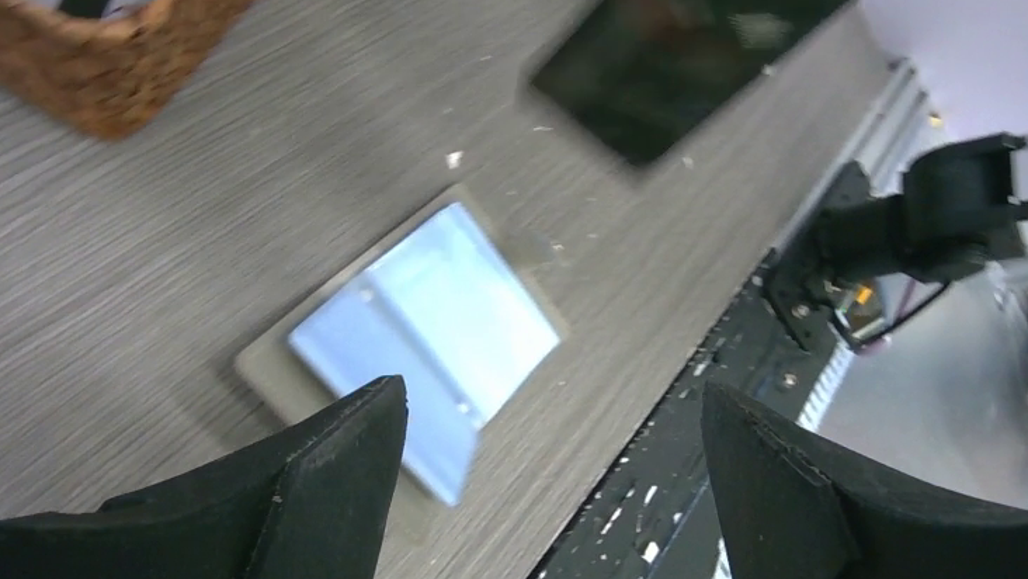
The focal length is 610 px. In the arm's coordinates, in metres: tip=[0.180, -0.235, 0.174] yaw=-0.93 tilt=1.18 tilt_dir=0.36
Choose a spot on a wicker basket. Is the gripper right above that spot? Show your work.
Wicker basket: pixel (100, 70)
Going straight down, the gripper lands at: (358, 414)
Gap right in the picture ≈ -0.108 m
Gap up in the picture ≈ 0.104 m
Picture right, in the arm's axes = (cos(yaw), sin(yaw)) = (cos(-0.93), sin(-0.93)) = (0.598, -0.802)
Picture up, in the arm's axes = (-sin(yaw), cos(yaw)) = (0.802, 0.598)
Move = gap right × picture right + gap up × picture up = -0.108 × (0.598, -0.802) + 0.104 × (0.802, 0.598) = (0.019, 0.149) m
New position = tip + move = (0.180, -0.235) + (0.019, 0.149) = (0.199, -0.086) m
Distance to move = √(0.019² + 0.149²) = 0.150 m
Lined up (within 0.02 m)? 0.150 ≥ 0.02, so no
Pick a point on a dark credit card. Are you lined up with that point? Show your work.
Dark credit card: pixel (683, 33)
Going straight down, the gripper lands at: (358, 414)
Gap right in the picture ≈ 0.016 m
Gap up in the picture ≈ 0.085 m
Picture right, in the arm's axes = (cos(yaw), sin(yaw)) = (cos(-0.93), sin(-0.93)) = (0.598, -0.802)
Picture up, in the arm's axes = (-sin(yaw), cos(yaw)) = (0.802, 0.598)
Move = gap right × picture right + gap up × picture up = 0.016 × (0.598, -0.802) + 0.085 × (0.802, 0.598) = (0.078, 0.038) m
New position = tip + move = (0.180, -0.235) + (0.078, 0.038) = (0.258, -0.197) m
Distance to move = √(0.078² + 0.038²) = 0.087 m
Lined up (within 0.02 m)? 0.087 ≥ 0.02, so no
